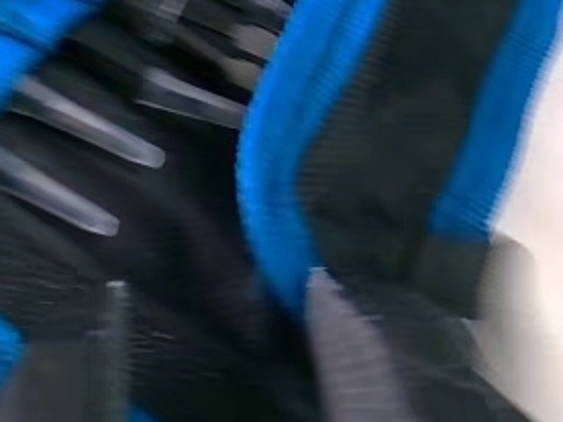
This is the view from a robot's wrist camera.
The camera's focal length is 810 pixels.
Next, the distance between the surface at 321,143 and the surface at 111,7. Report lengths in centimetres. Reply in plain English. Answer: Just about 4.5 centimeters.
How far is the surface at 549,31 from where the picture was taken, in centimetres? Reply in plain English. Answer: About 20.0 centimeters.
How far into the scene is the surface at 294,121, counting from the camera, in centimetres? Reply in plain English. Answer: It's about 14.1 centimeters away.
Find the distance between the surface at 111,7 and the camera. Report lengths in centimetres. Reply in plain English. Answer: I'd say 14.4 centimeters.
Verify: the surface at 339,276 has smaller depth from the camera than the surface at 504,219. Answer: yes
